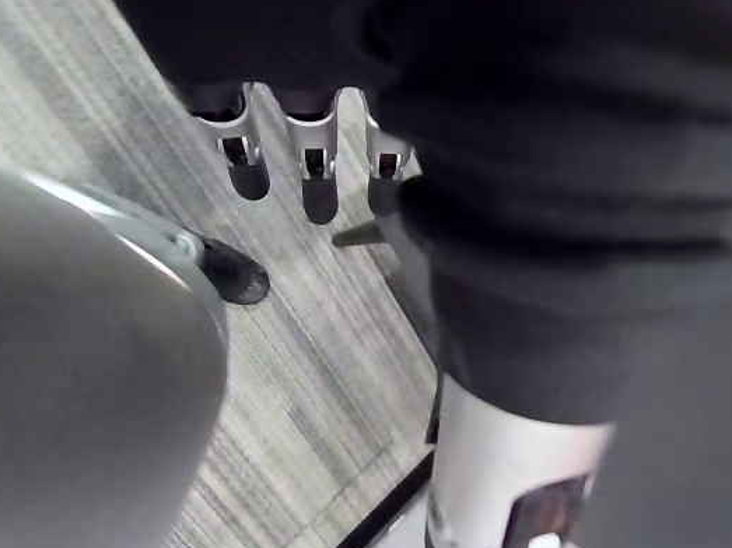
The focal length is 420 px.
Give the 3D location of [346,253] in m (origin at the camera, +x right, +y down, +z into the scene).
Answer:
(-0.030, -0.032, 0.662)

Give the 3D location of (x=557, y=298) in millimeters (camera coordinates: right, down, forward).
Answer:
(26, 3, 57)

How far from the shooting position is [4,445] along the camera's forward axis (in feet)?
0.359

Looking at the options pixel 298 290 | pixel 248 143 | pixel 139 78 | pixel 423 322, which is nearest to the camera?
pixel 248 143

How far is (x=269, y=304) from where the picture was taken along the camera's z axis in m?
0.618

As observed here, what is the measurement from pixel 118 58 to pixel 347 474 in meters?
0.684

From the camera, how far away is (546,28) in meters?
0.040

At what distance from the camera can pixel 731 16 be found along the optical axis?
0.037 metres

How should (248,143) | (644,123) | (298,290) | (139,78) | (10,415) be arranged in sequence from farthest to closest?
(298,290)
(139,78)
(248,143)
(10,415)
(644,123)

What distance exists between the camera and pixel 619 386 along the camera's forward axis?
2.71 inches

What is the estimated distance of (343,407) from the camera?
69.6 centimetres

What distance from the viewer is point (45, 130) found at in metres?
0.481

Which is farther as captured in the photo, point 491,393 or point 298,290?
point 298,290

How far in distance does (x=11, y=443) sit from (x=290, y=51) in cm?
12.1

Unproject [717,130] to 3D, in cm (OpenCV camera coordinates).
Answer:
(3.7, -1.5, 4.4)

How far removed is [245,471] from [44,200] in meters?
0.589

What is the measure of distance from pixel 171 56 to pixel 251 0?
0.074 ft

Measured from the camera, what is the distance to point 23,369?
0.380 feet

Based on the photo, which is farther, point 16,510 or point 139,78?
point 139,78

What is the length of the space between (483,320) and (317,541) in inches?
30.01

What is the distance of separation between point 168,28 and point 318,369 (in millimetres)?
633

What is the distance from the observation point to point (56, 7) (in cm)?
47.2

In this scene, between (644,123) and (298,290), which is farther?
(298,290)
